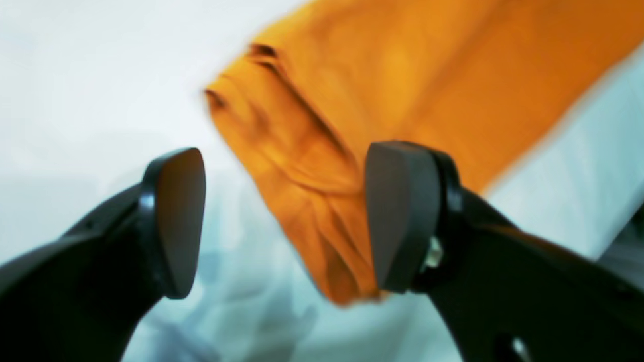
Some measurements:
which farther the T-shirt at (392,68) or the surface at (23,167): the T-shirt at (392,68)
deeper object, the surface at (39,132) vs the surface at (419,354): the surface at (419,354)
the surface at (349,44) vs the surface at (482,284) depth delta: 11 cm
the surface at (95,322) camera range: 7 cm
